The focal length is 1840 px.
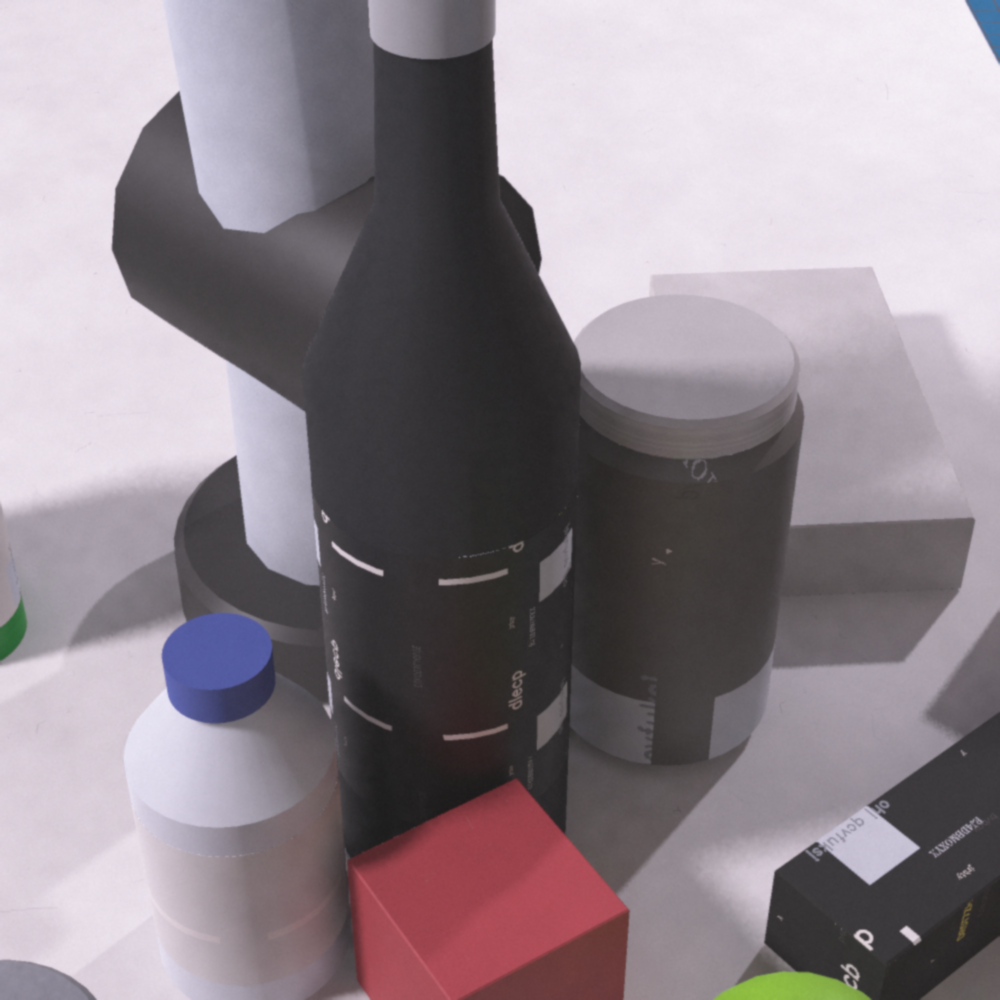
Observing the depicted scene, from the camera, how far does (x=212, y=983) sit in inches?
21.76

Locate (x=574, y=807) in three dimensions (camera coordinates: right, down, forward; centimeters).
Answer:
(2.5, 10.4, 62.4)

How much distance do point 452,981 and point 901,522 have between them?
27.4cm

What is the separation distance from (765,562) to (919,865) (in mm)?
104

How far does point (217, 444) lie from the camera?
0.778 meters

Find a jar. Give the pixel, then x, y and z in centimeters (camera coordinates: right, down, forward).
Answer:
(680, 524), at (5.5, 0.7, 56.1)

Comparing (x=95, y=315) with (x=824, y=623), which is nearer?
(x=824, y=623)

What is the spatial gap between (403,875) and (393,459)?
0.129 m

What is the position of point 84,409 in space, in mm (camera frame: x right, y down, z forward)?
(-180, -39, 797)

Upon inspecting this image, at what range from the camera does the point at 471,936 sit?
20.14 inches

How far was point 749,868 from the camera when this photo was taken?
604 millimetres

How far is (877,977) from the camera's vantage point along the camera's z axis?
53.6 centimetres

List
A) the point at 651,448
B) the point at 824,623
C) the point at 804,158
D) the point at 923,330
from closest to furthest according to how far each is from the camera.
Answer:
1. the point at 651,448
2. the point at 824,623
3. the point at 923,330
4. the point at 804,158

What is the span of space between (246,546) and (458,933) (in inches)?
8.21

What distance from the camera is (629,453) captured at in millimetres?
556

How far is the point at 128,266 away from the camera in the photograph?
2.008 feet

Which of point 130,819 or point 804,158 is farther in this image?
point 804,158

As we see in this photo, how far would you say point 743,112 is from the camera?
1.004 metres
